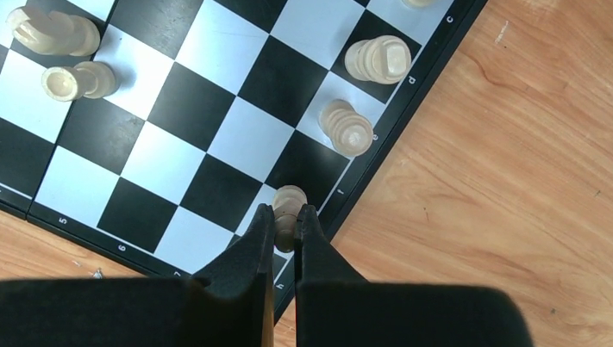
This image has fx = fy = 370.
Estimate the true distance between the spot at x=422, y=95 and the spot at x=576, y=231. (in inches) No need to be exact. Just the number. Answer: 5
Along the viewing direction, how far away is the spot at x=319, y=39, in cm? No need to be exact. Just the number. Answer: 17
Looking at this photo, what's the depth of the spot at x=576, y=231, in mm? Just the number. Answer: 222
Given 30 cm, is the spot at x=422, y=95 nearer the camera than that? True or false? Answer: true
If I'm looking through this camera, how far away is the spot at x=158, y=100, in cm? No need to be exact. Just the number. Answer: 17
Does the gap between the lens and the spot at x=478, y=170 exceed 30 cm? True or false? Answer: false
